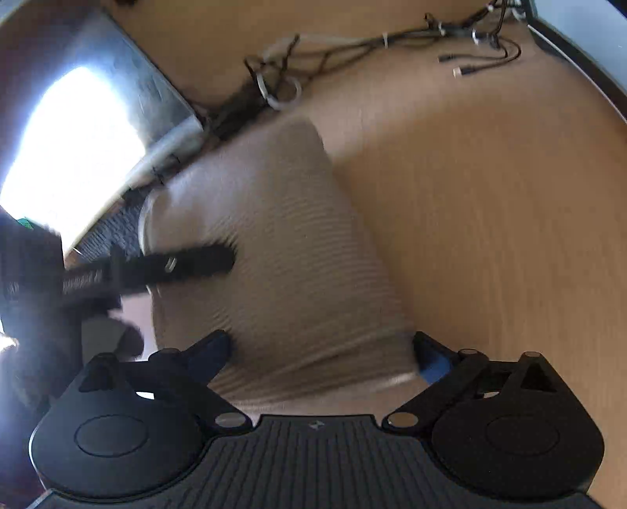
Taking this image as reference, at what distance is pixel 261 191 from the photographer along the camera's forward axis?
0.460ft

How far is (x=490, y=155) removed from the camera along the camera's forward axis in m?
0.168

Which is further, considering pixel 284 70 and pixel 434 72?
pixel 284 70

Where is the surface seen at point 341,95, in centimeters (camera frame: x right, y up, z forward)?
(2.7, 20.1, 31.5)

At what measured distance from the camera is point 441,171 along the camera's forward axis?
18.4cm

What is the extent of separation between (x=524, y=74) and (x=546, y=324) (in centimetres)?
24.2

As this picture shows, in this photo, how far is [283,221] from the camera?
128mm

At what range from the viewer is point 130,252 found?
347 mm

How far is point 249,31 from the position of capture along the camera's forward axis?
32.1cm

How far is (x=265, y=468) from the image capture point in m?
0.040

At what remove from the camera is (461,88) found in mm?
216

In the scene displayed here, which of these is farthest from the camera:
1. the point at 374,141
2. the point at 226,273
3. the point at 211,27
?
the point at 211,27

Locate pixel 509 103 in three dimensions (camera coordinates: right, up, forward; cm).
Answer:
(16.1, 13.1, 17.8)

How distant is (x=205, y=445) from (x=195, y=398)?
0.66 inches

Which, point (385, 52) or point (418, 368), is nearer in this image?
point (418, 368)

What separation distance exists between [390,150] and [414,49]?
216 millimetres

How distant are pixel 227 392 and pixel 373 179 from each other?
17.9 cm

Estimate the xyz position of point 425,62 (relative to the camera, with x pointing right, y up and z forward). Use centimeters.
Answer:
(12.5, 23.1, 26.7)

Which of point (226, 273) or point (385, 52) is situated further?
point (385, 52)

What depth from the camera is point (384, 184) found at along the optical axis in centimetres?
20.7

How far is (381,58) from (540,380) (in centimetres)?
40.6

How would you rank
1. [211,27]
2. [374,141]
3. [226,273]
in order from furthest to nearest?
[211,27] > [374,141] > [226,273]

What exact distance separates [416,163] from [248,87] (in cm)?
33.6
